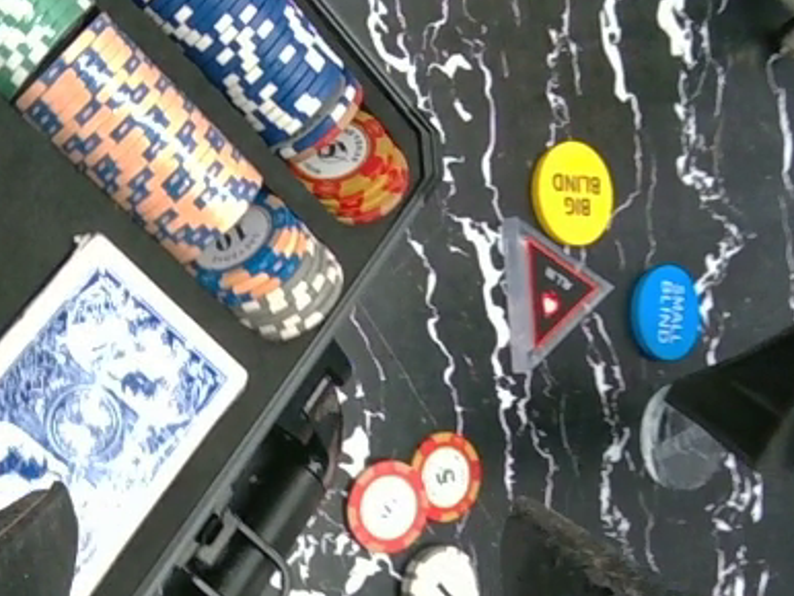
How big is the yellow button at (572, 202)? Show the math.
Real size ≈ 5.0 cm
Endpoints: (572, 140), (572, 243)
Size in pixels = 243 - 140 = 103 px
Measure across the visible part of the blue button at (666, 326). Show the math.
Real size ≈ 5.0 cm
Endpoints: (666, 266), (666, 360)
Size in pixels = 360 - 266 = 94 px
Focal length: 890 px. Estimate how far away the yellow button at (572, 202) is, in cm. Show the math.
Depth = focal length · real size / size in pixels = 890 · 5.0 / 103 = 43.2 cm
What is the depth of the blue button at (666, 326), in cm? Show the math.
Depth = focal length · real size / size in pixels = 890 · 5.0 / 94 = 47.3 cm
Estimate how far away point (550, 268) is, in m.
0.417
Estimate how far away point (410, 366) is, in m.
0.389
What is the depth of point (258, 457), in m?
0.332
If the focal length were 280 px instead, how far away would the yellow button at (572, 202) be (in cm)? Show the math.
Depth = focal length · real size / size in pixels = 280 · 5.0 / 103 = 13.6 cm
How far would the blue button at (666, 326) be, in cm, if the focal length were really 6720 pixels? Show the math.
Depth = focal length · real size / size in pixels = 6720 · 5.0 / 94 = 357.4 cm
